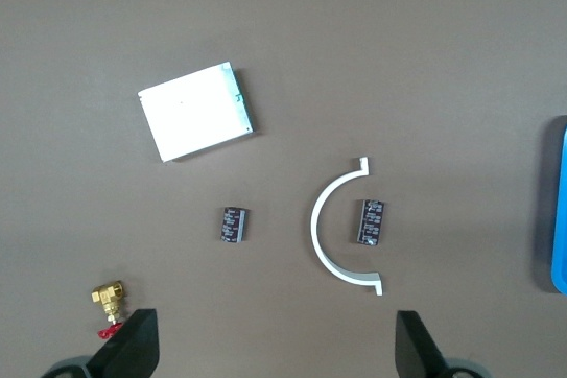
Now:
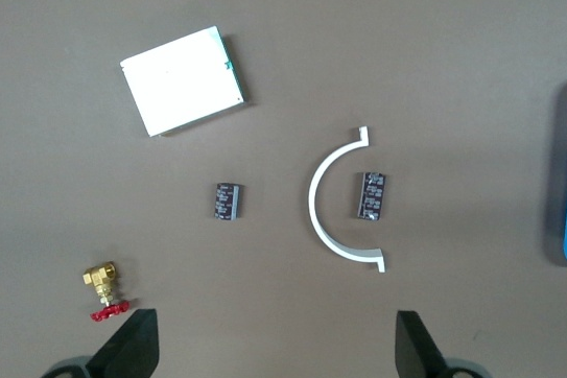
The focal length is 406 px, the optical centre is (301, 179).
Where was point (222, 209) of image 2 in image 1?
[229, 232]
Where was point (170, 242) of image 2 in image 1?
[177, 263]
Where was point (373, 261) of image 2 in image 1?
[371, 284]
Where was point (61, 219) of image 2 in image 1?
[72, 239]
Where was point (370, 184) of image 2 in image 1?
[369, 211]
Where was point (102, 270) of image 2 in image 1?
[111, 289]
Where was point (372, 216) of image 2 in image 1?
[371, 241]
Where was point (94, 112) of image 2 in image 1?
[110, 137]
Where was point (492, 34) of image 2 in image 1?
[483, 75]
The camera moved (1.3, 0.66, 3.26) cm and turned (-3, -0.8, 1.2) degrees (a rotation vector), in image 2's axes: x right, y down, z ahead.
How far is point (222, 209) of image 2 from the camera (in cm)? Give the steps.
Match in image 1: (229, 232)
Lens distortion: small
Corrected for the turn = (229, 232) rotated by (3, 0.8, -1.2) degrees = (236, 212)
Parallax in x = 236 - 222 = 14 px
Pixels from centre = 236 - 301 = -65 px
Depth = (focal length * move right - pixels from centre * move ahead) / parallax = (406 * 1.3 - (-65) * 3.26) / 14 = (527.8 - (-211.9)) / 14 = 739.7 / 14 = 52.8 cm
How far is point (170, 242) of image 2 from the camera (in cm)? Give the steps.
Match in image 1: (177, 263)
Lens distortion: small
Corrected for the turn = (177, 263) rotated by (3, 0.8, -1.2) degrees = (186, 243)
Parallax in x = 186 - 170 = 16 px
Pixels from centre = 186 - 301 = -115 px
Depth = (focal length * move right - pixels from centre * move ahead) / parallax = (406 * 1.3 - (-115) * 3.26) / 16 = (527.8 - (-374.9)) / 16 = 902.7 / 16 = 56.4 cm
